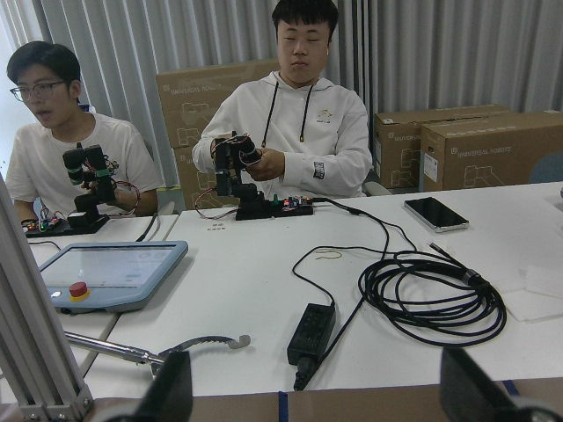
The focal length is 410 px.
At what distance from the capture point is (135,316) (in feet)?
2.33

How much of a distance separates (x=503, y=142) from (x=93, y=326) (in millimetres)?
2446

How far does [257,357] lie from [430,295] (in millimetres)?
304

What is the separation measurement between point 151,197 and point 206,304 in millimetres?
787

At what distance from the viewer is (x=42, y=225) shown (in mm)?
1054

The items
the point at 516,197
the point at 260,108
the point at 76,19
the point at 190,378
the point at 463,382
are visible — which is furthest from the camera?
the point at 76,19

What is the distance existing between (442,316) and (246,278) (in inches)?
13.96

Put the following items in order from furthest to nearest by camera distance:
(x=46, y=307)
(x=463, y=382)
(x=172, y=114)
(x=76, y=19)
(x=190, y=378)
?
(x=76, y=19) → (x=172, y=114) → (x=46, y=307) → (x=190, y=378) → (x=463, y=382)

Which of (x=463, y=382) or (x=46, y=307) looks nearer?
(x=463, y=382)

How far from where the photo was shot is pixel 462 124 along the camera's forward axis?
262.8cm

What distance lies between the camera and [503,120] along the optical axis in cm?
261.9

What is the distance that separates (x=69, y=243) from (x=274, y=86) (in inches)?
31.21

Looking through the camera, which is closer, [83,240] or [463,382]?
[463,382]

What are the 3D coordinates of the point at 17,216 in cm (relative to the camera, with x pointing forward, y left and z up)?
(35.6, 23.2, -0.5)

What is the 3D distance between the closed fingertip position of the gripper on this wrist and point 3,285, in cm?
32.6

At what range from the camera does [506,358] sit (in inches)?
21.70

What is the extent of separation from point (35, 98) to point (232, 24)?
205.9cm

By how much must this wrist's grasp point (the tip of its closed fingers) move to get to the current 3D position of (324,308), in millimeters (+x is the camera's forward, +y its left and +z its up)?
(480, -52, -94)

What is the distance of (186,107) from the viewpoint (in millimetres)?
2701

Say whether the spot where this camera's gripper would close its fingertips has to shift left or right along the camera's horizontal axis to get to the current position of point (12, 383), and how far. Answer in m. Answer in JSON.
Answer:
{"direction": "left", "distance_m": 0.287}

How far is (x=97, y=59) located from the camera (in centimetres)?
304.5

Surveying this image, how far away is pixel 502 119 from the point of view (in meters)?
2.65

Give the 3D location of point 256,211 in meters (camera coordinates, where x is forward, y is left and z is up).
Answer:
(1.038, 0.068, -0.001)

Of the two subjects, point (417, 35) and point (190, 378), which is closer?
point (190, 378)

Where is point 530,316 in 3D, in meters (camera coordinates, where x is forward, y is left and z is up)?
(0.616, -0.373, -0.160)

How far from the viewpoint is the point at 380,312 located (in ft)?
2.16

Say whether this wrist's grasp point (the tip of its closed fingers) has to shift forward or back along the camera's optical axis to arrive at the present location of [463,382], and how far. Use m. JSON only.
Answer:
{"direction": "back", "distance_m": 0.034}
